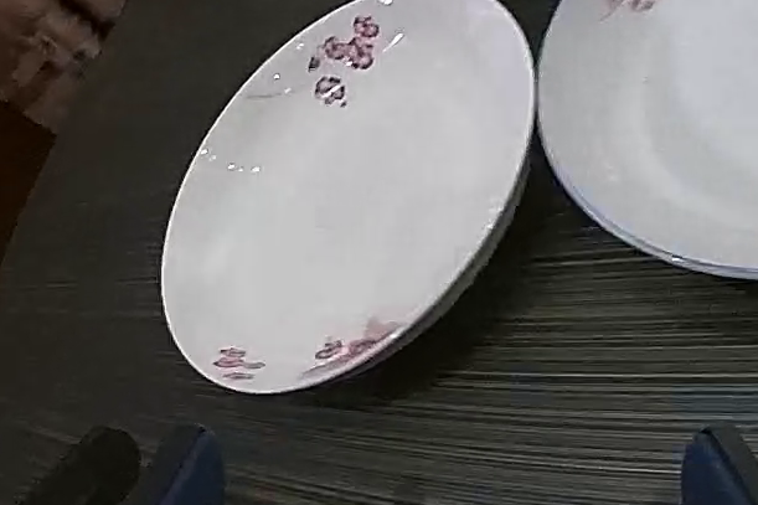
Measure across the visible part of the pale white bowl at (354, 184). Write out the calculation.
True size ~ 17.7 cm
Edge pixels: (185, 355), (516, 23)
Size in pixels = sqrt((516 - 185)**2 + (355 - 23)**2) = 469 px
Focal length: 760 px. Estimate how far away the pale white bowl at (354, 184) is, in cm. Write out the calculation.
Distance from the camera = focal length * true size / size in pixels = 760 * 17.7 / 469 = 28.7 cm
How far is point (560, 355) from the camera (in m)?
0.232
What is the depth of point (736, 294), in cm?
21.0
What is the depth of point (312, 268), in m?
0.306
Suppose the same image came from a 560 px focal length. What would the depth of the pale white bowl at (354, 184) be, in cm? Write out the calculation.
Distance from the camera = focal length * true size / size in pixels = 560 * 17.7 / 469 = 21.1 cm
